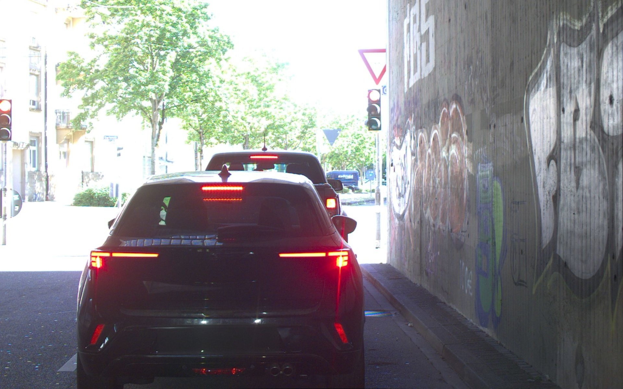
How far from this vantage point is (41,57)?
60.9 metres

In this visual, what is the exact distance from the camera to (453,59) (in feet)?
39.7

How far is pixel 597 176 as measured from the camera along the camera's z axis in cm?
664

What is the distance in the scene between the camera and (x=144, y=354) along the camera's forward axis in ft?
21.0

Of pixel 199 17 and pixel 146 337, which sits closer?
pixel 146 337

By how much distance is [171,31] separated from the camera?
2294 inches

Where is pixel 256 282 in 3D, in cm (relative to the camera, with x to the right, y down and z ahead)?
(-30, 53, 639)

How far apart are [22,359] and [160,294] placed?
323 centimetres

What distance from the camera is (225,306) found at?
639 centimetres

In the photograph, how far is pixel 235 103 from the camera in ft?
207

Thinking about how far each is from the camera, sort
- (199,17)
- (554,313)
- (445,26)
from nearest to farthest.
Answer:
(554,313)
(445,26)
(199,17)

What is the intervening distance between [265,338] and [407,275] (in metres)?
9.78

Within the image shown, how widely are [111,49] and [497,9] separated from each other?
209ft

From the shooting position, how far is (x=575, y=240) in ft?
23.1

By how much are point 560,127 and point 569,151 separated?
246 mm

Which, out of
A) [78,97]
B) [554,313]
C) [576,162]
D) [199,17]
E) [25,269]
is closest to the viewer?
[576,162]

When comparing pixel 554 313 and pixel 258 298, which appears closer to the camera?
pixel 258 298

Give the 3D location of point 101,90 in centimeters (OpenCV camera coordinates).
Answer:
(-1079, -514, 5758)

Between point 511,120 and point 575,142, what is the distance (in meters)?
1.89

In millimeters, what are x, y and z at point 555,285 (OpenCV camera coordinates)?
(1705, 654, 7711)

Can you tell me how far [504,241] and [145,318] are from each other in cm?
389

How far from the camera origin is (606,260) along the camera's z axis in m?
6.47

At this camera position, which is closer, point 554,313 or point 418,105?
point 554,313
